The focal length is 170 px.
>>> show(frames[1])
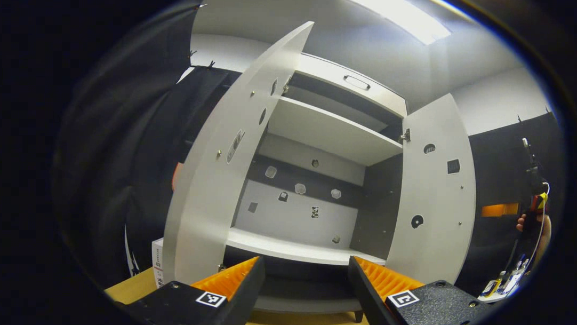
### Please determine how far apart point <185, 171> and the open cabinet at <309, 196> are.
Approx. 58.7 cm.

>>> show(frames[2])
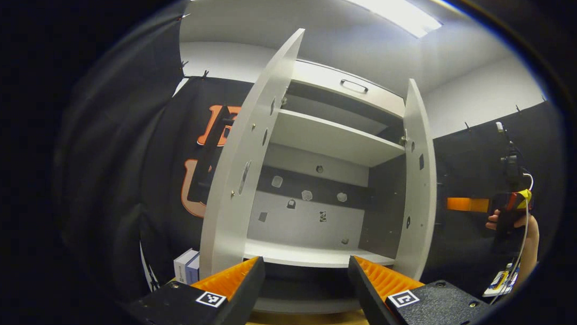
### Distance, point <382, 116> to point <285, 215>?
Approx. 60.4 cm.

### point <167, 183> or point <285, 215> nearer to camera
Point <285, 215>.

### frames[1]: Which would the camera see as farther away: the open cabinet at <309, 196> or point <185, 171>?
The open cabinet at <309, 196>.

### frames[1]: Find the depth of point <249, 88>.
Approx. 18.9 cm.

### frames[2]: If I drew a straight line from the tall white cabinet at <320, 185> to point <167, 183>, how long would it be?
Approx. 81.1 cm.

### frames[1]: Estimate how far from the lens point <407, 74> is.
Approx. 124.4 cm.

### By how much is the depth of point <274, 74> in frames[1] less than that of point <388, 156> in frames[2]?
31.0 cm.

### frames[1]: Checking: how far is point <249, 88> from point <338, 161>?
Approx. 61.9 cm.

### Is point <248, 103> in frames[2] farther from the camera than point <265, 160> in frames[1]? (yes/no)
No.

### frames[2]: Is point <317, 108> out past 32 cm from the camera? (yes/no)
Yes.

